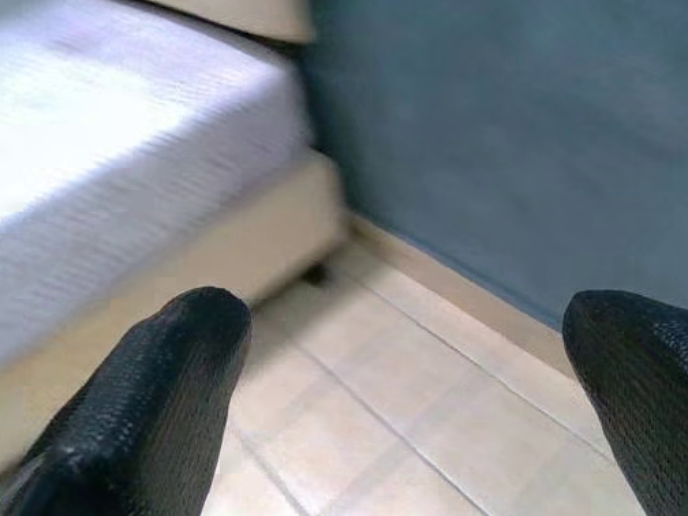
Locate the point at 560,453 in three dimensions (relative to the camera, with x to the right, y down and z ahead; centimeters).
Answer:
(33.1, 29.9, 82.0)

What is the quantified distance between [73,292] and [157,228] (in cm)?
15.5

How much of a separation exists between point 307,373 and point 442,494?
13.15 inches

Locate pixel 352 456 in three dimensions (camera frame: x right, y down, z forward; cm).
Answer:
(1.5, 32.5, 89.8)

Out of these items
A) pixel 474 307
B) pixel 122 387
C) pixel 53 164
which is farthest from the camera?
pixel 474 307

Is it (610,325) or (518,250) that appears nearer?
(610,325)

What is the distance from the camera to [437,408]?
3.025 ft

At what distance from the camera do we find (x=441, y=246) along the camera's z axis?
3.367ft

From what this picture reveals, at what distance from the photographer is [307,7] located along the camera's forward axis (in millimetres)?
891

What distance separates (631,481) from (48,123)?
39.98 inches

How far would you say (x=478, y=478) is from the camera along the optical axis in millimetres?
827

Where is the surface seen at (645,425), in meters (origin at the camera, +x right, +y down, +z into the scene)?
(0.042, 0.023, 0.074)

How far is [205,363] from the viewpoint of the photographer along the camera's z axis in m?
0.079

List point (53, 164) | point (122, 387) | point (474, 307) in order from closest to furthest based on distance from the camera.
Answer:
point (122, 387), point (53, 164), point (474, 307)

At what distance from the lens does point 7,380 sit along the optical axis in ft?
2.756

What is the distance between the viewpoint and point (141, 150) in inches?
32.93

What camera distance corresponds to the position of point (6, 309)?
2.621 feet

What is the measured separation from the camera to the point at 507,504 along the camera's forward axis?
789 millimetres

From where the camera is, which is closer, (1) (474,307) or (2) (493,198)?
(2) (493,198)

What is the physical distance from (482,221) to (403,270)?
0.987 feet

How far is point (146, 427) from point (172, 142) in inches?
33.43
